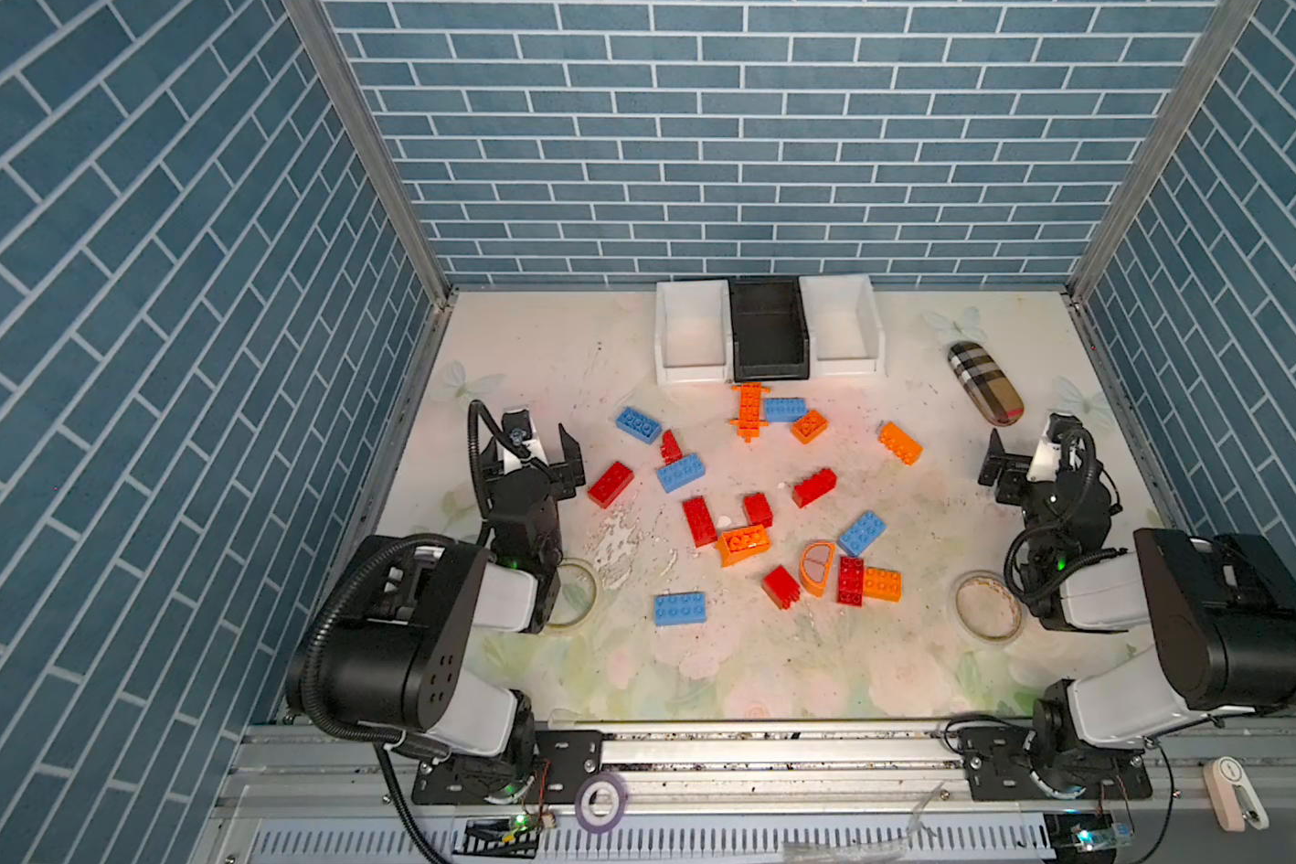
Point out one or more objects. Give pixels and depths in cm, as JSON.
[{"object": "small red lego piece", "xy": [672, 452], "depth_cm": 98.1}, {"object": "orange lego", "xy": [885, 583], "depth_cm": 87.0}, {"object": "small red lego", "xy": [756, 507], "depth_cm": 93.4}, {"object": "red lego", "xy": [817, 486], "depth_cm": 96.3}, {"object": "blue lego", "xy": [690, 607], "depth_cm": 85.1}, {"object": "red lego", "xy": [783, 589], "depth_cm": 86.6}]
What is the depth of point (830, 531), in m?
0.938
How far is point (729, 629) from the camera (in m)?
0.856
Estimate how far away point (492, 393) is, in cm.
108.4
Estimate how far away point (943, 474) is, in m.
0.987
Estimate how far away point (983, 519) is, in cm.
95.9
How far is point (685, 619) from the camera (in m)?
0.858
